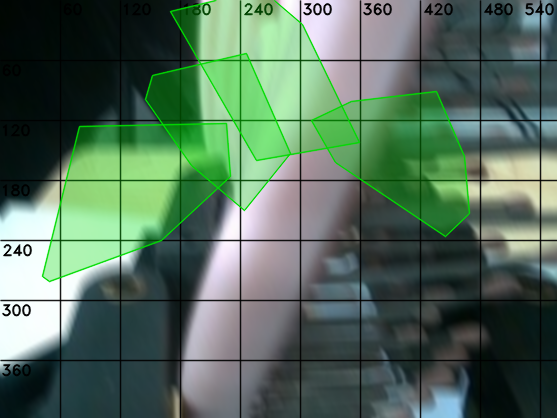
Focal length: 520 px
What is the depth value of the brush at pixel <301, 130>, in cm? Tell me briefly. The camera is 4.5 centimetres from the brush at pixel <301, 130>.
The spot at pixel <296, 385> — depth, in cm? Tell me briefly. Depth: 7.7 centimetres.
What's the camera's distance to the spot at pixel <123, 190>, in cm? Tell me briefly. I'd estimate 48.1 centimetres.
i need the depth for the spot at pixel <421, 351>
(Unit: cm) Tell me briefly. 7.5 centimetres from the camera.
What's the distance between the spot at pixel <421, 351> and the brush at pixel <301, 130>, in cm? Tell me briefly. Somewhere around 4.3 centimetres.
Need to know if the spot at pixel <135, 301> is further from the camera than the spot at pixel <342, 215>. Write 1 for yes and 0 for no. 1
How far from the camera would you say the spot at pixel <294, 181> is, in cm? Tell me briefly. About 4.8 centimetres.
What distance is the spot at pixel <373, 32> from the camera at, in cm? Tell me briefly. It's roughly 4.1 centimetres from the lens.
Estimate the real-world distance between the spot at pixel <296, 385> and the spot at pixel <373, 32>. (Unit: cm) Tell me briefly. Roughly 5.4 centimetres in a straight line.
